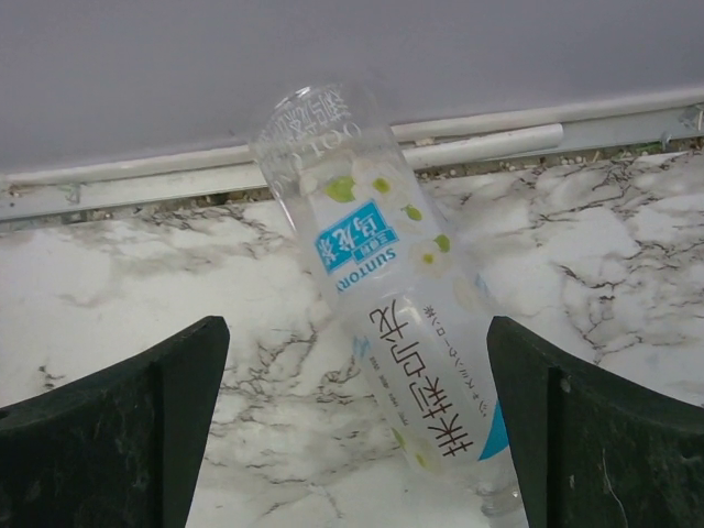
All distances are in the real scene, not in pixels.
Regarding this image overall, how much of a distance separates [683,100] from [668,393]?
158mm

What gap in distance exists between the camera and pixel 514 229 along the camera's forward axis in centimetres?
24.2

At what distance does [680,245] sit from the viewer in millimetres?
228

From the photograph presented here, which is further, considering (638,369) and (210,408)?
(638,369)

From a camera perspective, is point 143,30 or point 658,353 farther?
point 658,353

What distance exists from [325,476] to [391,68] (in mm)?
196

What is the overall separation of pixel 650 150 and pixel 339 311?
0.634ft

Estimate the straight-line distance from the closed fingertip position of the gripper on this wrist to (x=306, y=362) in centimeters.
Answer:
9.9

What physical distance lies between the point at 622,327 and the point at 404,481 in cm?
12.8

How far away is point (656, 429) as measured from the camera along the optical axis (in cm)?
6.1

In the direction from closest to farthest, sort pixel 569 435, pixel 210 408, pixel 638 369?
pixel 569 435 < pixel 210 408 < pixel 638 369

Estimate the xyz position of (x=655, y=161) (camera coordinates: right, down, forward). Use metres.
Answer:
(0.159, -0.054, 0.240)

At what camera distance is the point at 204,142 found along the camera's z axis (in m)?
0.275

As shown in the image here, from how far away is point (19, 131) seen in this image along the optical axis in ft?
0.835

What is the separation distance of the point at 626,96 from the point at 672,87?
0.080 feet

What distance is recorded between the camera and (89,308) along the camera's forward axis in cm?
26.3

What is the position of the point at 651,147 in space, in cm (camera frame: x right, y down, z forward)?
(16.1, -6.3, 24.7)

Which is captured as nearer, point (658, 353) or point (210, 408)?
point (210, 408)

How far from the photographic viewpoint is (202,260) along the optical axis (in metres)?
0.261

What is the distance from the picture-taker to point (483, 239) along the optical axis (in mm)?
243

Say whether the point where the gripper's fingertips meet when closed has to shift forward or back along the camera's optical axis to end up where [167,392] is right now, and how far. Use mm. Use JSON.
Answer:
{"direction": "back", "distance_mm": 41}

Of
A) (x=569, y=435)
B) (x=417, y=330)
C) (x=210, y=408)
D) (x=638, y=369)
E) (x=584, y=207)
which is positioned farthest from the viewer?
(x=584, y=207)

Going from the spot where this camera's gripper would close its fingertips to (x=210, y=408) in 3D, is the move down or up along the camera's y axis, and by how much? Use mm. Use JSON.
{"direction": "down", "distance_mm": 21}

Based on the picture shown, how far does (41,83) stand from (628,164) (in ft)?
0.940

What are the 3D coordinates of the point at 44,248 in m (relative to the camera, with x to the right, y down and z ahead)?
(-0.173, -0.009, 0.275)

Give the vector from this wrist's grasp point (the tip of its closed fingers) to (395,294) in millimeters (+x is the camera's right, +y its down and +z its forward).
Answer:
(16, -8, 33)

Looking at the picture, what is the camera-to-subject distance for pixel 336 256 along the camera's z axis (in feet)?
0.616
